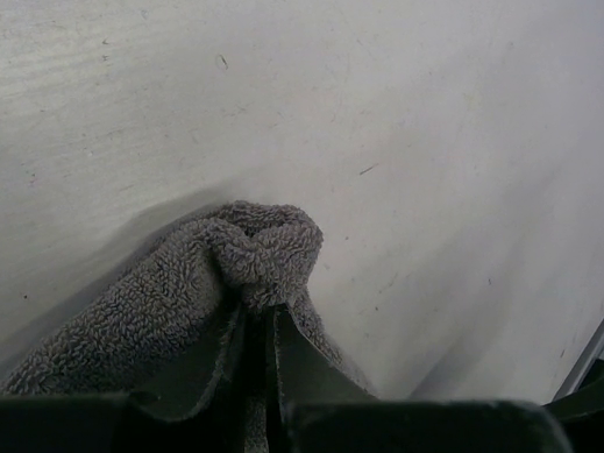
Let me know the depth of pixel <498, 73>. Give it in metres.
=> About 0.273 m.
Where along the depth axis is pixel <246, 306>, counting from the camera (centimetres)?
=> Depth: 13.0 cm.
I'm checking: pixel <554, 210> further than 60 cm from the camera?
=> nope
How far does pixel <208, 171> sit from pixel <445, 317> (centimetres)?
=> 17.3 cm or so.
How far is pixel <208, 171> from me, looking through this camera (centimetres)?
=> Roughly 15.2 cm from the viewpoint.
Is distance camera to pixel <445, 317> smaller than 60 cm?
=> yep
